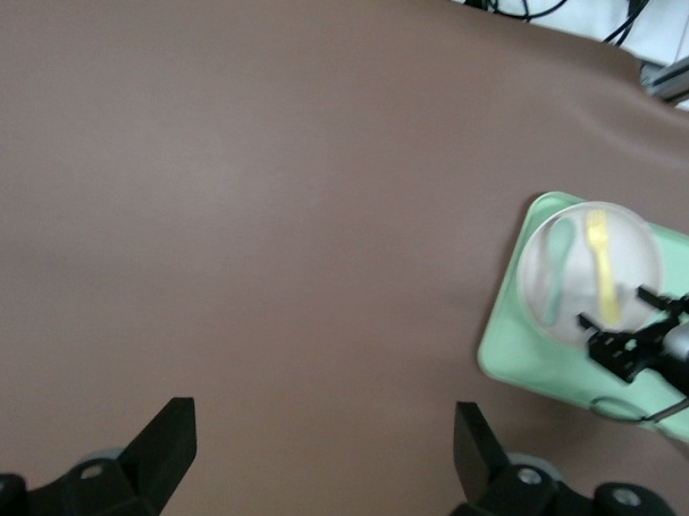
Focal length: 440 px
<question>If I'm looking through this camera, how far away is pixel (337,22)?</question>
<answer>581 millimetres</answer>
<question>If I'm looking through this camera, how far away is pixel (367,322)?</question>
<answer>598 millimetres</answer>
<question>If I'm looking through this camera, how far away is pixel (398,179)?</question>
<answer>591 millimetres</answer>
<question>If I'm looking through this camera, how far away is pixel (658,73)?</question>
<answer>587 millimetres</answer>
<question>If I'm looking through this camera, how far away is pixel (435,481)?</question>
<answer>608 millimetres</answer>
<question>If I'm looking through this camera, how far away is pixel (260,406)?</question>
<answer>599 millimetres</answer>
